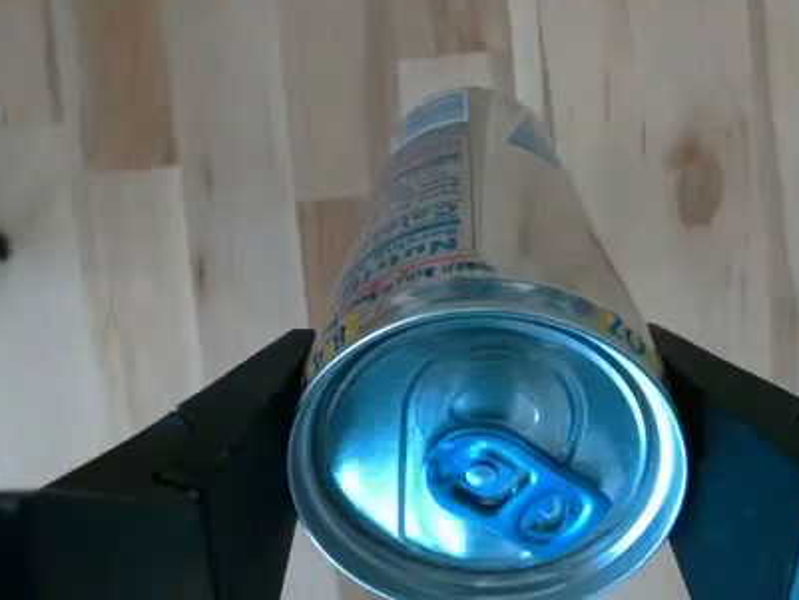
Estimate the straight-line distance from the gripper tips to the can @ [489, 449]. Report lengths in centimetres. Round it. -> 4 centimetres
